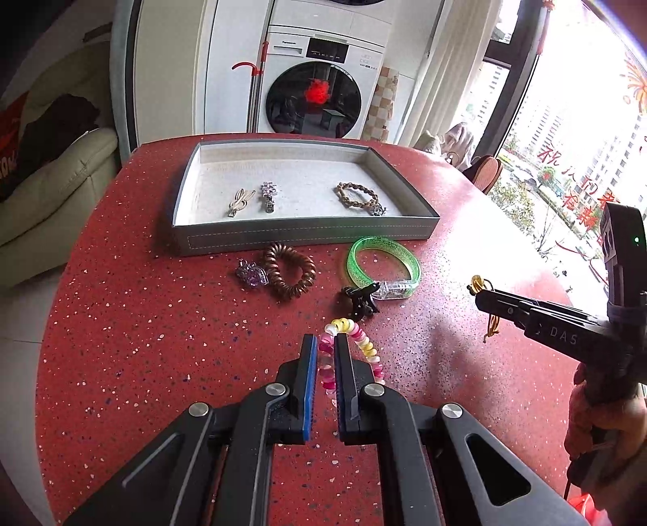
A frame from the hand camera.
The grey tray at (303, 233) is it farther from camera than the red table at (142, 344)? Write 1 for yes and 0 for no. 1
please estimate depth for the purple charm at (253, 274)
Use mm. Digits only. 197
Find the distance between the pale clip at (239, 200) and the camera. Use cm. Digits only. 26.8
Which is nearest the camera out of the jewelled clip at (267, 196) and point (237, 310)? point (237, 310)
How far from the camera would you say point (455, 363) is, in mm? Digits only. 191
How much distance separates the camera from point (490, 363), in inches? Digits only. 7.8
